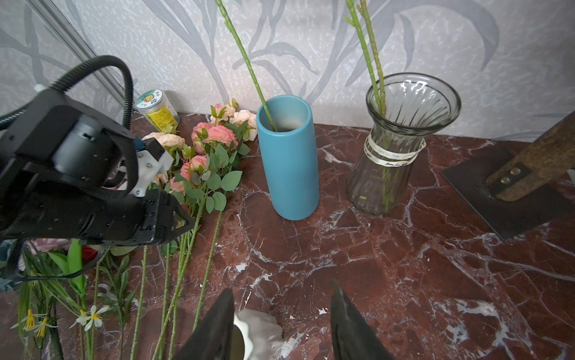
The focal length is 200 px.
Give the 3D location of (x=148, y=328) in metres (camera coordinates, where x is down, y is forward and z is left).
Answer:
(0.237, 0.349, 0.228)

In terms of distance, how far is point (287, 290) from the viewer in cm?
34.9

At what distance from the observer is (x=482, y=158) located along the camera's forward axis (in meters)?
0.417

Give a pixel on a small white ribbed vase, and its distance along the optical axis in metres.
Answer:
(258, 327), 0.196 metres

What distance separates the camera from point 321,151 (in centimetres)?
49.3

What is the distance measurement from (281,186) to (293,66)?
0.299 m

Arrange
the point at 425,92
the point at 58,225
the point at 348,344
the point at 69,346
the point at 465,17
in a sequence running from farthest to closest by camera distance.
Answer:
1. the point at 69,346
2. the point at 465,17
3. the point at 425,92
4. the point at 58,225
5. the point at 348,344

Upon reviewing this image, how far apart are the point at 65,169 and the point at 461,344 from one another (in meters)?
0.493

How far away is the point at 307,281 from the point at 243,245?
0.137 meters

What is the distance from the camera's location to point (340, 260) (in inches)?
14.23

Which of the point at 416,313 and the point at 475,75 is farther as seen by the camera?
the point at 475,75

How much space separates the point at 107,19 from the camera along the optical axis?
1.633 ft

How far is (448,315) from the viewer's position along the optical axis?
0.301m

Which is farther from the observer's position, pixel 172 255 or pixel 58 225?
pixel 172 255

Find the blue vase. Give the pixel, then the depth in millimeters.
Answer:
[289,155], 258 millimeters

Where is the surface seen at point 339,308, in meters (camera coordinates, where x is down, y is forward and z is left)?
(0.047, 0.080, -0.023)

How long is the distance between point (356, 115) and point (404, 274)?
13.75 inches

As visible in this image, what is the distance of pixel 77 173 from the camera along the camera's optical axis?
16.2cm

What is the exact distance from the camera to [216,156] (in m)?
0.450
